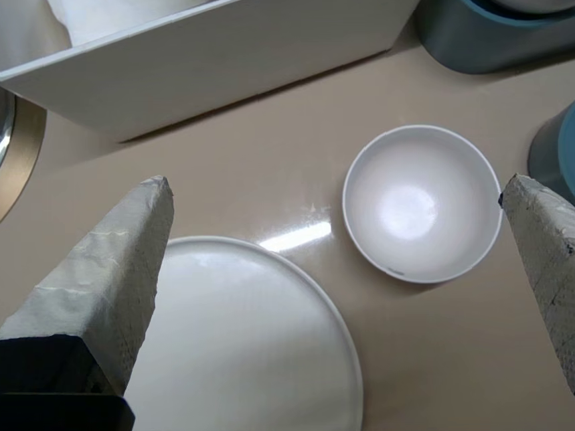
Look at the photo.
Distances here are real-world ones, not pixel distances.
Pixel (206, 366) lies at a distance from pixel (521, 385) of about 0.28 m.
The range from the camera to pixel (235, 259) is 0.40 m.
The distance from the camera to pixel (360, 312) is 0.39 m.
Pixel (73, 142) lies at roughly 0.42 m from the camera.
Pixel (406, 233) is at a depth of 0.40 m.
